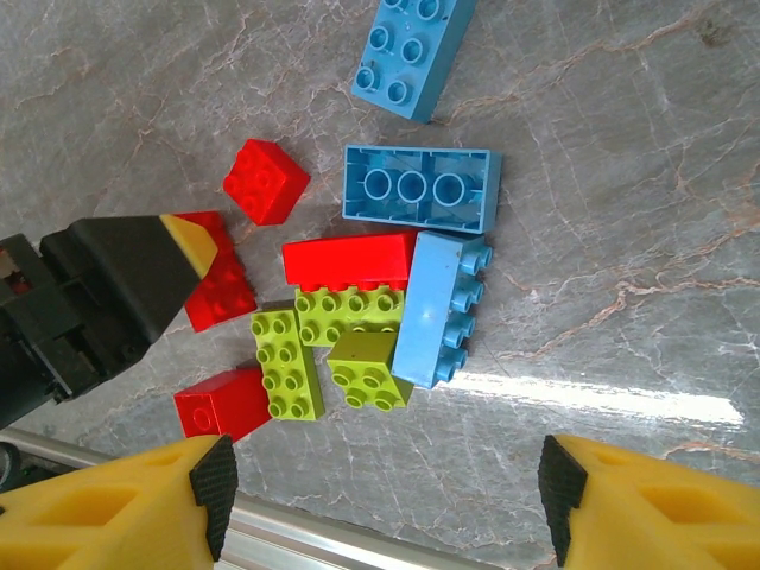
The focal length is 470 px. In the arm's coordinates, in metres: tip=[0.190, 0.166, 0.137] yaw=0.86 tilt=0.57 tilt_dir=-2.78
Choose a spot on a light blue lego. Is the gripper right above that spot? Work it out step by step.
Light blue lego: pixel (444, 290)
Going straight down, the gripper lands at: (529, 314)
Offset right in the picture ≈ -0.025 m
Offset up in the picture ≈ 0.014 m
Picture right, in the arm's axes = (cos(yaw), sin(yaw)) = (cos(0.86), sin(0.86)) = (0.652, 0.758)
Picture up, in the arm's axes = (-sin(yaw), cos(yaw)) = (-0.758, 0.652)
Move = offset right × picture right + offset up × picture up = -0.025 × (0.652, 0.758) + 0.014 × (-0.758, 0.652) = (-0.027, -0.010) m
Goal = tip + move = (0.190, 0.166) + (-0.027, -0.010) = (0.163, 0.156) m
Length of the move = √((-0.027)² + (-0.010)²) = 0.029 m
Lined up (within 0.02 m)? 0.029 ≥ 0.02, so no
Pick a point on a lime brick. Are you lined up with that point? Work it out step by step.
Lime brick: pixel (291, 380)
Going straight down, the gripper lands at: (529, 314)
Offset right in the picture ≈ -0.123 m
Offset up in the picture ≈ -0.050 m
Picture right, in the arm's axes = (cos(yaw), sin(yaw)) = (cos(0.86), sin(0.86)) = (0.652, 0.758)
Picture up, in the arm's axes = (-sin(yaw), cos(yaw)) = (-0.758, 0.652)
Move = offset right × picture right + offset up × picture up = -0.123 × (0.652, 0.758) + (-0.050) × (-0.758, 0.652) = (-0.042, -0.126) m
Goal = tip + move = (0.190, 0.166) + (-0.042, -0.126) = (0.148, 0.040) m
Length of the move = √((-0.042)² + (-0.126)²) = 0.133 m
Lined up (within 0.02 m)? 0.133 ≥ 0.02, so no
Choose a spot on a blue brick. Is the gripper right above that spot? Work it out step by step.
Blue brick: pixel (416, 35)
Going straight down, the gripper lands at: (529, 314)
Offset right in the picture ≈ -0.044 m
Offset up in the picture ≈ 0.112 m
Picture right, in the arm's axes = (cos(yaw), sin(yaw)) = (cos(0.86), sin(0.86)) = (0.652, 0.758)
Picture up, in the arm's axes = (-sin(yaw), cos(yaw)) = (-0.758, 0.652)
Move = offset right × picture right + offset up × picture up = -0.044 × (0.652, 0.758) + 0.112 × (-0.758, 0.652) = (-0.114, 0.040) m
Goal = tip + move = (0.190, 0.166) + (-0.114, 0.040) = (0.076, 0.206) m
Length of the move = √((-0.114)² + 0.040²) = 0.121 m
Lined up (within 0.02 m)? 0.121 ≥ 0.02, so no
